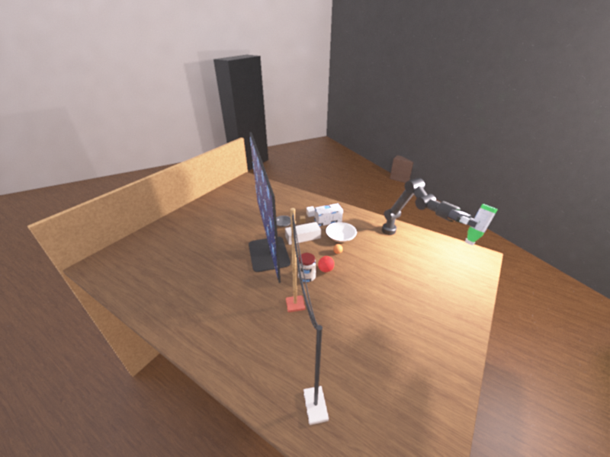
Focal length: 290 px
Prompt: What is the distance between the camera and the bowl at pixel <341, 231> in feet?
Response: 4.9 ft.

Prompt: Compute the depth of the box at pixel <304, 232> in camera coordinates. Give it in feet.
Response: 4.6 ft.

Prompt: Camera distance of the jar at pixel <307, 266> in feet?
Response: 3.8 ft.

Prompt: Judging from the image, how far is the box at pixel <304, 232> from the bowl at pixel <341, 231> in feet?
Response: 0.7 ft.

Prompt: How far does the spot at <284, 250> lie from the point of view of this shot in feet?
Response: 4.5 ft.

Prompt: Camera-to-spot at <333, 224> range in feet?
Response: 4.9 ft.

